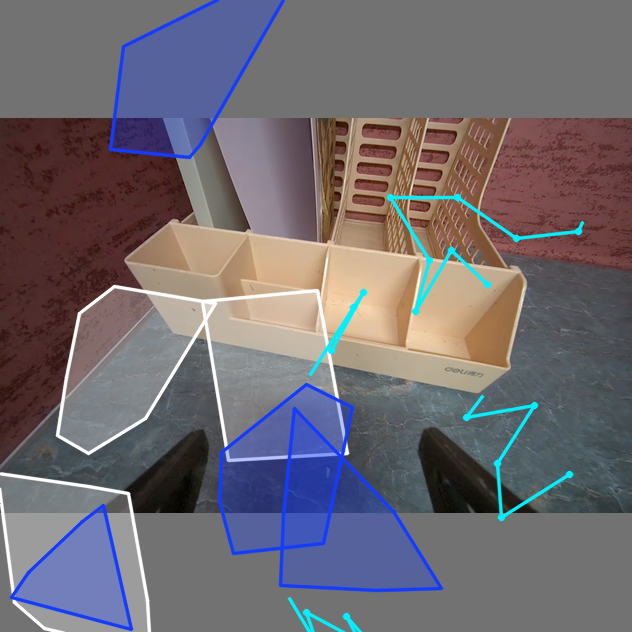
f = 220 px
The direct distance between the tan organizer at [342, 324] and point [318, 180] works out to 12.7 cm.
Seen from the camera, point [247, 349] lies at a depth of 24.3 cm.
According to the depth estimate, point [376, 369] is 21.8 cm from the camera.
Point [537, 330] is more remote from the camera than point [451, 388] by 5.2 cm.
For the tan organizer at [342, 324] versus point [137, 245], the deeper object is point [137, 245].
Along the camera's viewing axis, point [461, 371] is 19.4 cm out.
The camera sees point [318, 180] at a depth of 19.3 cm.
